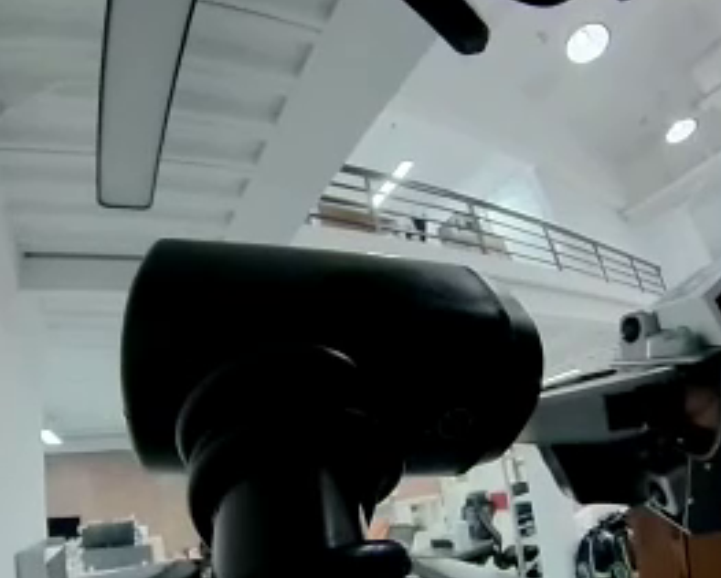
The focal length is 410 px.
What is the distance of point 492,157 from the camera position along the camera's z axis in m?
5.469

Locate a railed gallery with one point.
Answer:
(483, 223)

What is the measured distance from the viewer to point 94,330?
2.326 m

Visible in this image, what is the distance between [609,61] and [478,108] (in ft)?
5.800

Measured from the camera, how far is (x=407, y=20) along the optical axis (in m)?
1.043

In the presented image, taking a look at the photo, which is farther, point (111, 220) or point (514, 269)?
point (514, 269)

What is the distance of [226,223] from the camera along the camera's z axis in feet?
6.022

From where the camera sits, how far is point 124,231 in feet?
5.501

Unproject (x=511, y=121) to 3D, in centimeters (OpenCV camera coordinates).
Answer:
(194.6, -215.8, 528.2)

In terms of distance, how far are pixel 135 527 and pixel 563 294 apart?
16.111 feet

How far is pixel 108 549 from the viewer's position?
311.6 centimetres

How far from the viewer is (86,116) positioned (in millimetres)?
1131

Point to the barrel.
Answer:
(330, 354)

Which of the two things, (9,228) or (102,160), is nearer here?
(102,160)

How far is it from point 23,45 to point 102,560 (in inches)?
170.59

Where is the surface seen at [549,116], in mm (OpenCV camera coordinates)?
(2508, -2306, 5356)

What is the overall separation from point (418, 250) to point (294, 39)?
1.763 m

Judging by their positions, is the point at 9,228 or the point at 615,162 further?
the point at 615,162

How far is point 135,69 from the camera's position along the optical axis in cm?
78.7
